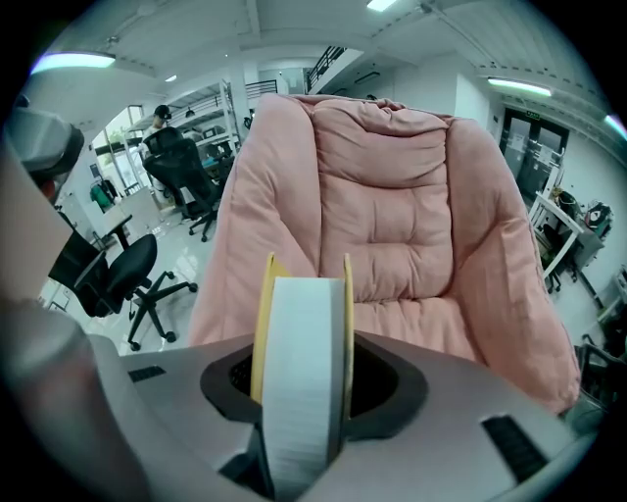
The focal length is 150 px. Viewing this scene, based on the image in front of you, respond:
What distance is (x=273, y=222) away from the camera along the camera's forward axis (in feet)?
0.71

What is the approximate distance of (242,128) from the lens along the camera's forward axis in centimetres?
181.1

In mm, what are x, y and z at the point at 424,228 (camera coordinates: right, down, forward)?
(270, -65, 304)

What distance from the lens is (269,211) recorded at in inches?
8.59

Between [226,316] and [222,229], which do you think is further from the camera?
[222,229]

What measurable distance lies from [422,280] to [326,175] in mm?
336

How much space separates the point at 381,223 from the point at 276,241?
0.25 m

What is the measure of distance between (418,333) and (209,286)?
0.40 metres

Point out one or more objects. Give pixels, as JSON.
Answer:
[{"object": "book", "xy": [302, 362]}]

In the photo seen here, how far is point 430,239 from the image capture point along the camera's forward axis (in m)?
0.30

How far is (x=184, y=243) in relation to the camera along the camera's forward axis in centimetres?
131.5

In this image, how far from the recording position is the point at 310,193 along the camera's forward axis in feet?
0.89

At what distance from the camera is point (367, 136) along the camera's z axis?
268mm

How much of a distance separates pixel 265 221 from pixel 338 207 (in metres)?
0.17

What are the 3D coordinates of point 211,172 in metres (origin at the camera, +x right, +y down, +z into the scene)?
(-1.178, -0.970, 1.371)

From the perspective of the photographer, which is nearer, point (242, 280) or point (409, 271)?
point (242, 280)

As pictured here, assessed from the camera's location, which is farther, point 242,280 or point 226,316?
point 242,280

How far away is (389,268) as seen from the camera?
1.068ft
